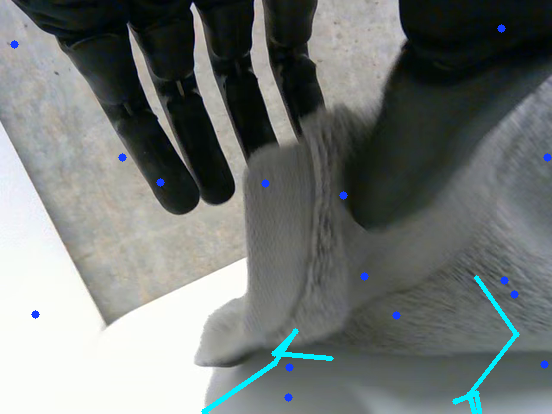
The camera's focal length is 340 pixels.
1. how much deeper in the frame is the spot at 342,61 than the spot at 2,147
~14.7 cm
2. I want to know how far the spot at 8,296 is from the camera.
~42.6 cm
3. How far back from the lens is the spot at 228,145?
~68.9 cm
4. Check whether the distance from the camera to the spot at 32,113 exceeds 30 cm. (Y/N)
Y
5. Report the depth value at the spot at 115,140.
~64.7 cm
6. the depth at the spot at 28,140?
~61.9 cm
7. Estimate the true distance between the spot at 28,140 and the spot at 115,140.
~15.0 cm
